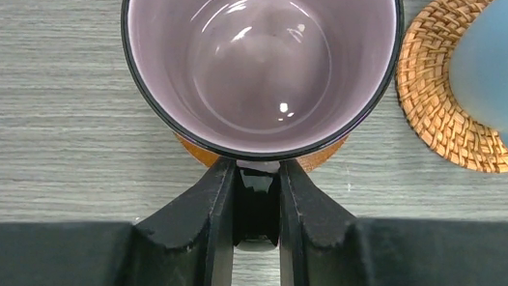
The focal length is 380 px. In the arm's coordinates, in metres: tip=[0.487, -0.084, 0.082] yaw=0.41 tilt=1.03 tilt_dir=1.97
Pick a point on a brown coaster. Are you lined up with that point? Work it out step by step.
Brown coaster: pixel (466, 143)
Spot straight below the gripper: (254, 161)
Offset right in the image ≈ 0.117 m
Offset up in the image ≈ 0.013 m
Image right, in the arm's axes = (cos(yaw), sin(yaw)) = (cos(0.41), sin(0.41)) = (0.917, 0.399)
Image up, in the arm's axes = (-sin(yaw), cos(yaw)) = (-0.399, 0.917)
Move = offset right × image right + offset up × image up = 0.117 × (0.917, 0.399) + 0.013 × (-0.399, 0.917) = (0.102, 0.059) m
Target = tip + move = (0.487, -0.084) + (0.102, 0.059) = (0.589, -0.025) m
Length of the move = √(0.102² + 0.059²) = 0.118 m
Lined up (within 0.02 m)? 0.118 ≥ 0.02, so no
